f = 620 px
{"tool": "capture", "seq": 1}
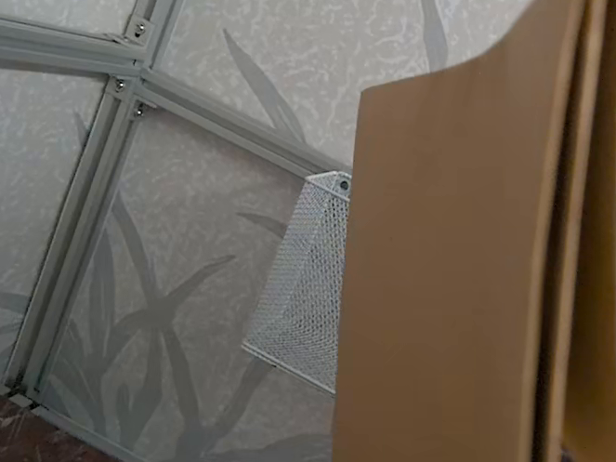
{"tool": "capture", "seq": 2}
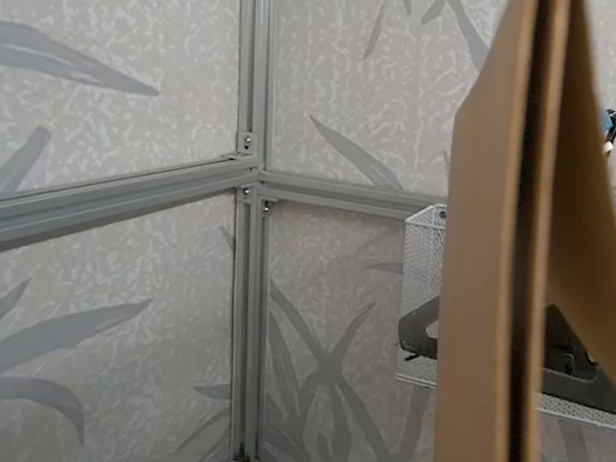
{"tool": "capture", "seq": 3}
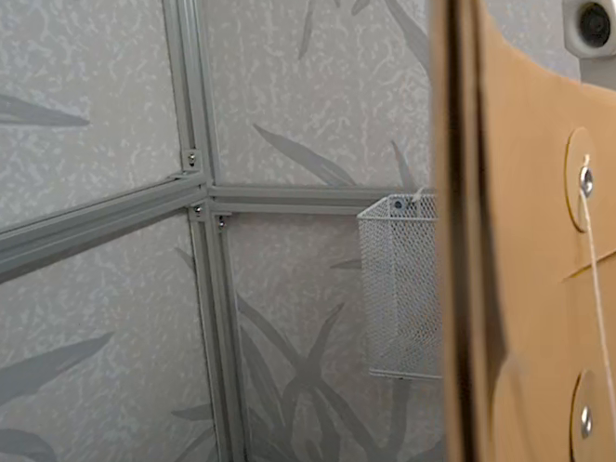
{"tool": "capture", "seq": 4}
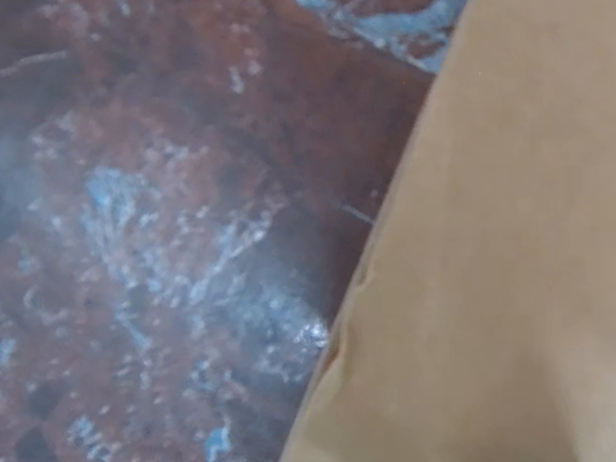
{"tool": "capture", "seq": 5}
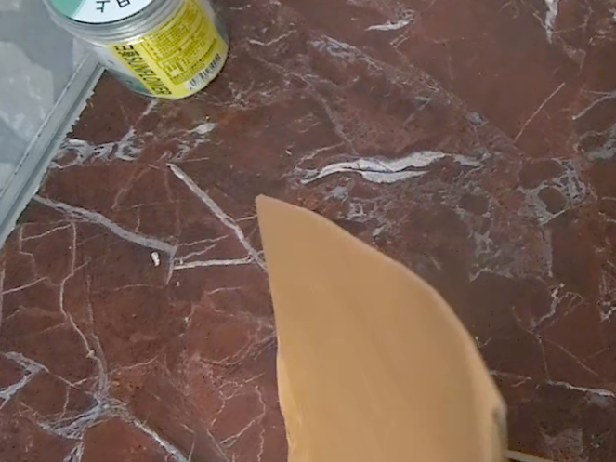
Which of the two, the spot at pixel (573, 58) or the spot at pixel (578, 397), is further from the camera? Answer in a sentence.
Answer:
The spot at pixel (573, 58) sits farther back.
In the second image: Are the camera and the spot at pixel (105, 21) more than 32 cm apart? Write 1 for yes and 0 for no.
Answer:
1
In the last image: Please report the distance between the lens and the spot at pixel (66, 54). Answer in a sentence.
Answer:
It's 56.6 cm away.
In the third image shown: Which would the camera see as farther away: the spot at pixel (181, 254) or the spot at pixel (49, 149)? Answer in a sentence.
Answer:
The spot at pixel (181, 254) is the farther one.
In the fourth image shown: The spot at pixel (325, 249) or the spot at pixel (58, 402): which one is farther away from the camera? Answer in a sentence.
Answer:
It's the spot at pixel (58, 402).
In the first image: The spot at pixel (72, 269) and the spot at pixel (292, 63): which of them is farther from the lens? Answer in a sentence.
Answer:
That would be the spot at pixel (72, 269).
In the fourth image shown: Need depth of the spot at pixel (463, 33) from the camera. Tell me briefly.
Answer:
Depth: 7.4 cm.
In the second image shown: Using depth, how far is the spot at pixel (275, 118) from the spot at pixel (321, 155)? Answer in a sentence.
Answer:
It comes to 8.2 cm.
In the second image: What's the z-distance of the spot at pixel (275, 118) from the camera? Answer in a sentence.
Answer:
The camera is 89.4 cm from the spot at pixel (275, 118).
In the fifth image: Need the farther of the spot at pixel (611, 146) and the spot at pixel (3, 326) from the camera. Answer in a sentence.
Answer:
The farther one is the spot at pixel (3, 326).
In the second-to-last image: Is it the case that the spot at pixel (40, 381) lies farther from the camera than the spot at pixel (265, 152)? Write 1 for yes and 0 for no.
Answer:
1
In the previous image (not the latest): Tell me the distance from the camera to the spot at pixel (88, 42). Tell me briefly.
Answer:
Estimated at 8.9 cm.
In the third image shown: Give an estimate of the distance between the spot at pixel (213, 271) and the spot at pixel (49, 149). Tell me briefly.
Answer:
Somewhere around 26.5 cm.
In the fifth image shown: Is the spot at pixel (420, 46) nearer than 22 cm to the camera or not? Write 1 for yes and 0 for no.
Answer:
0
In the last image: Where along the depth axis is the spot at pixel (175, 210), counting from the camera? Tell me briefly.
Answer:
46.5 cm or so.
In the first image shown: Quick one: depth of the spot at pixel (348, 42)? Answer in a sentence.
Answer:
The spot at pixel (348, 42) sits about 72.5 cm away.
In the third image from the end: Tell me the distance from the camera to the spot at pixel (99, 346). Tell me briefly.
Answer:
Estimated at 81.7 cm.
